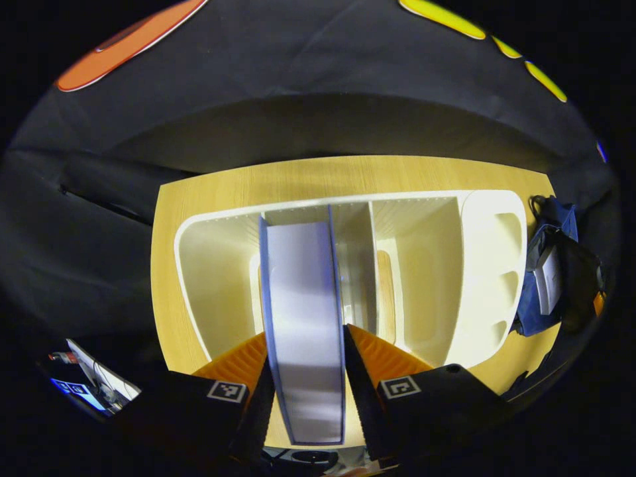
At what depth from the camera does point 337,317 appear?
0.097 m

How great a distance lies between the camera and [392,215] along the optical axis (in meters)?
0.185

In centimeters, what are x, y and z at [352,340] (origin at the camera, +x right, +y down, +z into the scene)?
(2.2, 7.1, 11.4)

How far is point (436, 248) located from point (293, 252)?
166mm

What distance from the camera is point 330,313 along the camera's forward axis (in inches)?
3.83

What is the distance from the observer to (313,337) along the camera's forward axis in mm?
95

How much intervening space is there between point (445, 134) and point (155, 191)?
61.3cm

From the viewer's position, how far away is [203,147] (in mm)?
262

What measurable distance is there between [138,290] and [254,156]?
0.640m

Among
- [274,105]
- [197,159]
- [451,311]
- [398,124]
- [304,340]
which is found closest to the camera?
[304,340]

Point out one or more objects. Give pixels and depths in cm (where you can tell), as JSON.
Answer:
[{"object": "blue schoolbag", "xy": [529, 311]}, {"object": "white bookshelf", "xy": [485, 265]}, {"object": "book", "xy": [300, 278], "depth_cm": 10.0}]

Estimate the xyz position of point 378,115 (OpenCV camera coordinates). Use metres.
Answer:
(0.079, -0.180, 0.219)

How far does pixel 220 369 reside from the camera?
7.7cm

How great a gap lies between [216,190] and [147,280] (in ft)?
1.717

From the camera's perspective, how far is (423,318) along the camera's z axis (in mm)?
236

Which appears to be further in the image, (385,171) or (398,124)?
(385,171)

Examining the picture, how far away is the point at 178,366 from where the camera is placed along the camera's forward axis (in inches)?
10.35
